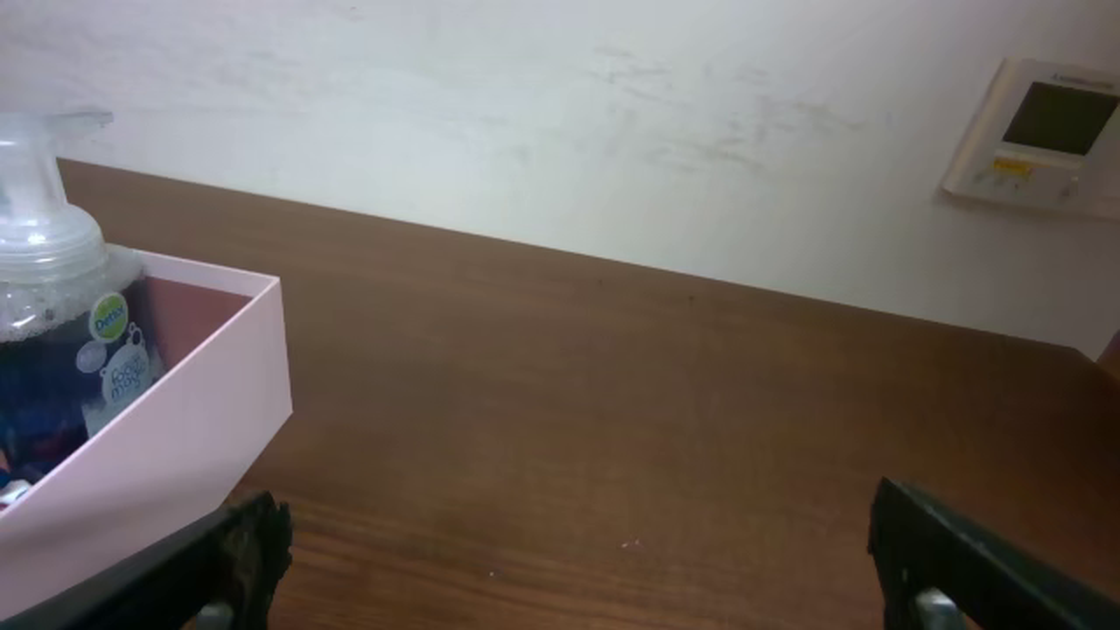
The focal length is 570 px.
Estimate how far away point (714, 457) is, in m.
0.377
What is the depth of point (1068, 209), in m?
0.565
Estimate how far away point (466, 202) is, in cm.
61.8
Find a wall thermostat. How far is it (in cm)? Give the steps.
Position in the image: (1036, 154)
Edge pixels: (1024, 205), (1049, 64)
Span in pixels = √((1049 − 1024)² + (205 − 64)²) = 143 px
Real span ≈ 13.1 cm
Distance from the camera = focal length × real span ÷ span in pixels = 570 × 13.1 ÷ 143 = 52.2 cm
